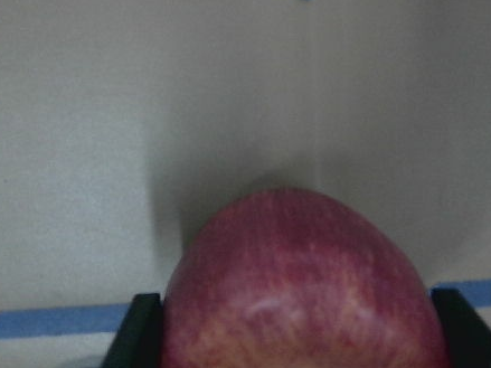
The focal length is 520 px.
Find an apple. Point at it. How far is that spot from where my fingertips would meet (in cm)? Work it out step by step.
Where the fingertips would meet: at (293, 309), depth ~ 16.0 cm
Apple: at (291, 295), depth ~ 12.7 cm
Ahead = object depth - fingertip depth = 12.7 - 16.0 = -3.3 cm
Right of the fingertips ~ -0.3 cm
Down from the fingertips ~ -1.5 cm
Total distance = sqrt(ahead**2 + right**2 + down**2) = sqrt((-3.3)**2 + (-0.3)**2 + (-1.5)**2) = 3.6 cm
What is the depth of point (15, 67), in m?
0.161
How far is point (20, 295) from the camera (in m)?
0.170
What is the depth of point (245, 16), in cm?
16.1
